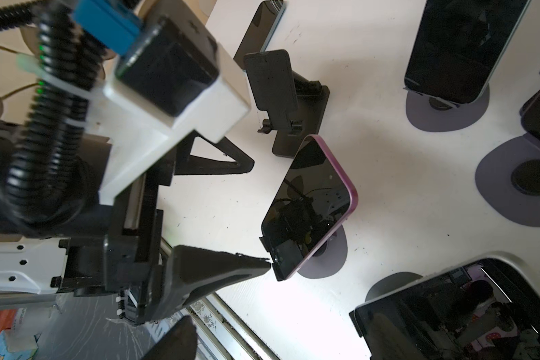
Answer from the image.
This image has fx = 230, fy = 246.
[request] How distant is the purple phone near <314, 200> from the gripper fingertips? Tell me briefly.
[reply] Close to 115 mm.
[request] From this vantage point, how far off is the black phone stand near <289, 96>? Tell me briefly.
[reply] Maybe 286 mm.
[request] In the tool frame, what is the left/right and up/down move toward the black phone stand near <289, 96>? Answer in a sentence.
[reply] Shift 9 mm to the right and 65 mm up.
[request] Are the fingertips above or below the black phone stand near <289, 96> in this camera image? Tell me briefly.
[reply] In the camera image, the fingertips are below the black phone stand near <289, 96>.
